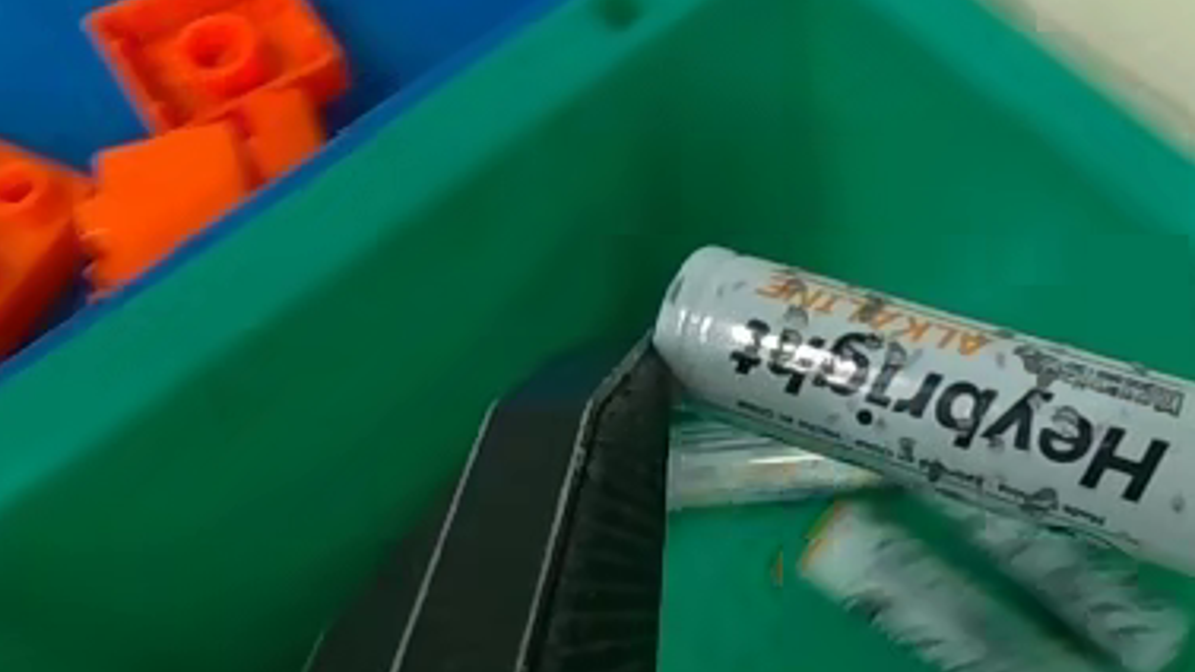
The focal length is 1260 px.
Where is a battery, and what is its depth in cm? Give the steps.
Position in the image: (1041, 429)
Edge pixels: (946, 492), (993, 327)
Apparent span = sqrt((993 - 946)^2 + (492 - 327)^2) = 172 px
True span: about 1.3 cm
Distance from the camera = focal length * true span / apparent span = 1260 * 1.3 / 172 = 9.5 cm
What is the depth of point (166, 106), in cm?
20.5
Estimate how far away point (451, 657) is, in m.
0.061
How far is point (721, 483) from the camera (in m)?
0.187
